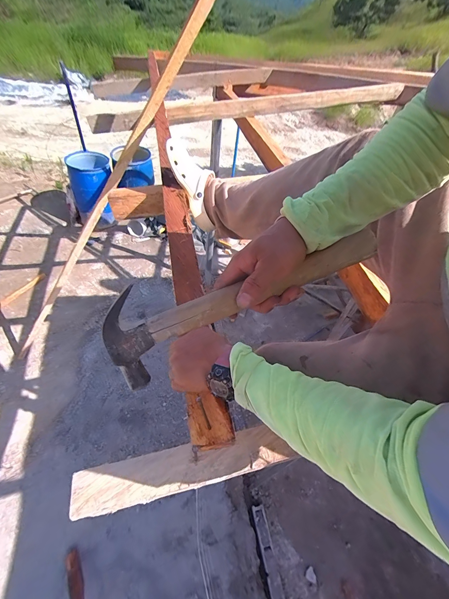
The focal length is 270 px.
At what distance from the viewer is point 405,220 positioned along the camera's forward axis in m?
0.432

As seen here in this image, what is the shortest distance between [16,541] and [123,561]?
58.7 cm

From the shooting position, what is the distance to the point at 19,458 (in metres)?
1.660

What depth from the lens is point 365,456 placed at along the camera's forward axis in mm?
238

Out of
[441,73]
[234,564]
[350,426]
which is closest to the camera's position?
[350,426]

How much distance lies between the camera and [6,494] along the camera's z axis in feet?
5.015

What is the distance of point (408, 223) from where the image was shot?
429 mm

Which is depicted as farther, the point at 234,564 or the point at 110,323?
the point at 234,564

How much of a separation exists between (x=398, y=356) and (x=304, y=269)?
174mm

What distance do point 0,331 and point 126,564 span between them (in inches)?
69.43

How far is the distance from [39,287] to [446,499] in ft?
9.362

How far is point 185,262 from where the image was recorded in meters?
0.587

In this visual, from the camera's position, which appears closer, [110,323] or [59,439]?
[110,323]

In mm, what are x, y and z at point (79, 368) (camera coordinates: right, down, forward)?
(-1184, 561, 2165)

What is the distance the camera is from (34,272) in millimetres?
2411

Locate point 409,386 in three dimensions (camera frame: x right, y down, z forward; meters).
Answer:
(0.226, 0.106, 0.327)

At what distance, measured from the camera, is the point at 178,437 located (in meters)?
1.992

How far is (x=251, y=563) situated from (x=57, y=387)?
1811 millimetres

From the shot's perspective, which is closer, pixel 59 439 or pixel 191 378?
pixel 191 378

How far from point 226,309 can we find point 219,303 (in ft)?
0.037

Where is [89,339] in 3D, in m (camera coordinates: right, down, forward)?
(-1.194, 0.353, 2.354)

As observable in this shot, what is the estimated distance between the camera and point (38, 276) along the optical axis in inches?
94.31

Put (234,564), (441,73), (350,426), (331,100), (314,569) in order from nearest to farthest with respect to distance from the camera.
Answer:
(350,426), (441,73), (331,100), (234,564), (314,569)
